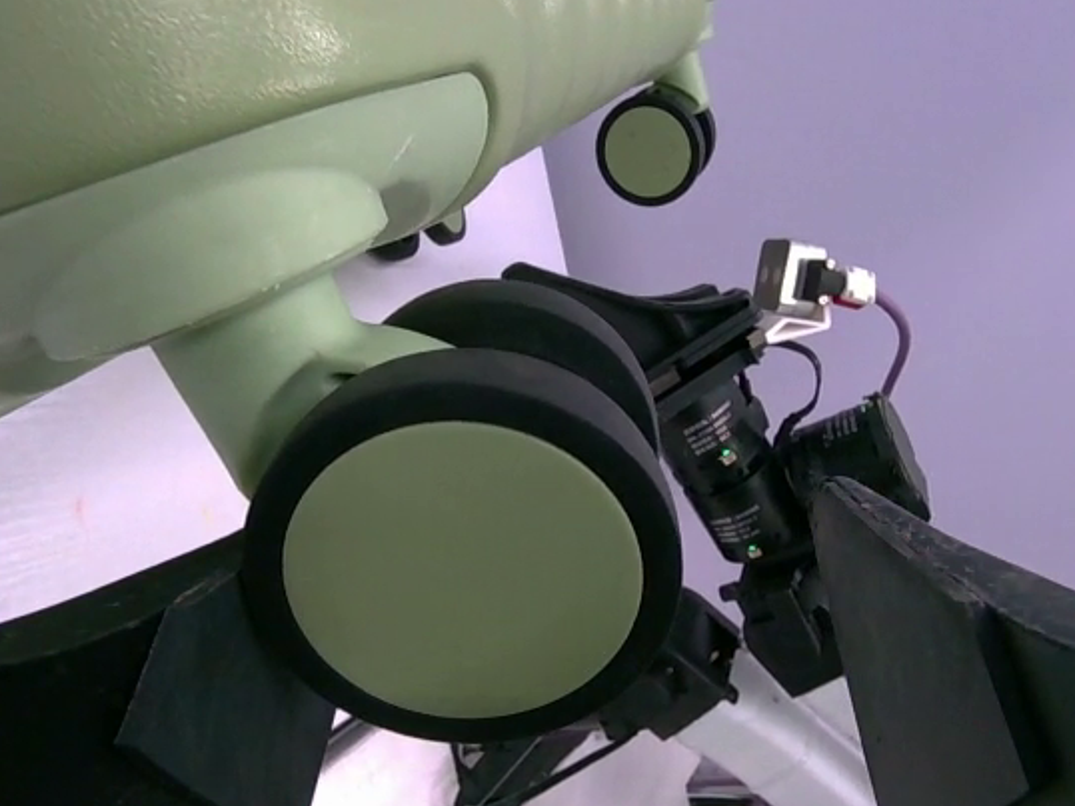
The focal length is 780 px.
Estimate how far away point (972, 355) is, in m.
0.708
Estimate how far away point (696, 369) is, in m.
0.404
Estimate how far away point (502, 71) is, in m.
0.140
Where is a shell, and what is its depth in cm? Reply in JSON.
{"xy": [284, 41], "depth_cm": 9.3}
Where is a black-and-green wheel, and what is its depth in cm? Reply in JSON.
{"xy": [464, 545], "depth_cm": 10.0}
